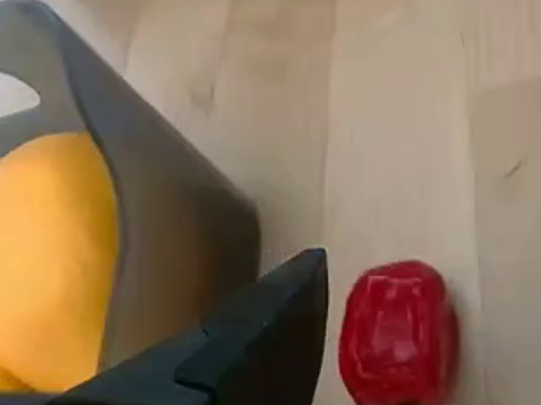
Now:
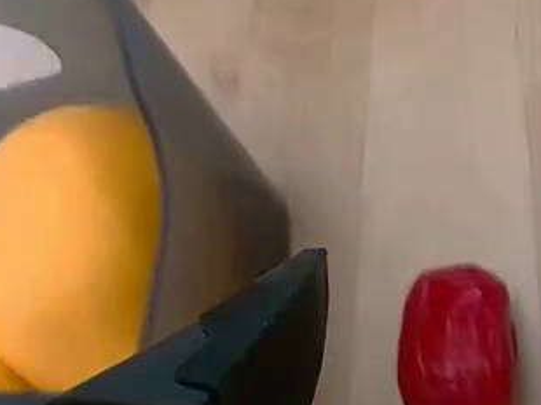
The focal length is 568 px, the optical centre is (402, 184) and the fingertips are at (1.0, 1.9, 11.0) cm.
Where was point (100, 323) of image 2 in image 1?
[76, 327]
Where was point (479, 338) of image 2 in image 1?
[417, 328]
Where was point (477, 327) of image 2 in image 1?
[415, 318]
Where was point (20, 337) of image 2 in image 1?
[10, 342]
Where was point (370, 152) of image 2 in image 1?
[330, 159]
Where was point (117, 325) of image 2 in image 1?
[89, 328]
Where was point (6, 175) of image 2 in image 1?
out of view
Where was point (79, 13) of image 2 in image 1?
[43, 56]
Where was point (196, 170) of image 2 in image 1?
[160, 186]
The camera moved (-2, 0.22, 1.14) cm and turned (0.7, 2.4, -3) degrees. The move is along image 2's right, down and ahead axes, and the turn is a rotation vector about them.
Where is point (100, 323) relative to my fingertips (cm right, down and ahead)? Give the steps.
Match in image 1: (76, 327)
Lens distortion: small
With the camera's turn undone = (76, 327) rotated by (-0.7, -2.4, 3) degrees = (35, 320)
Disparity in x = 35 − 100 = -65 px
Pixels from centre = 35 − 402 = -367 px
Depth = (focal length × move right − pixels from centre × move ahead) / disparity = (568 × (-2) − (-367) × 1.14) / (-65) = (-1136 − (-418.38)) / (-65) = -717.62 / (-65) = 11.0 cm
Right of the camera = (x − centre x) × depth / focal length = (100 − 402) × 11.0 / 568 = -5.8 cm
Down from the camera = (y − centre y) × depth / focal length = (323 − 184) × 11.0 / 568 = 2.7 cm
From the fingertips = (right, down, depth) − fingertips = (-5.8, 2.7, 11.0) − (1.0, 1.9, 11.0) = (-6.8, 0.8, 0.0) cm
Would closing now pinch that exact spot? no
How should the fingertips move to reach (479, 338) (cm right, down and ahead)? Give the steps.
Match in image 1: (417, 328)
Lens distortion: small
With the camera's turn undone = (417, 328) rotated by (-0.7, -2.4, 3) degrees = (385, 335)
Disparity in x = 385 − 479 = -94 px
Pixels from centre = 385 − 402 = -17 px
Depth = (focal length × move right − pixels from centre × move ahead) / disparity = (568 × (-2) − (-17) × 1.14) / (-94) = (-1136 − (-19.38)) / (-94) = -1116.62 / (-94) = 11.9 cm
Right of the camera = (x − centre x) × depth / focal length = (479 − 402) × 11.9 / 568 = 1.6 cm
Down from the camera = (y − centre y) × depth / focal length = (338 − 184) × 11.9 / 568 = 3.2 cm
From the fingertips = (right, down, depth) − fingertips = (1.6, 3.2, 11.9) − (1.0, 1.9, 11.0) = (0.6, 1.3, 0.9) cm
Would closing now pinch that exact spot? maybe
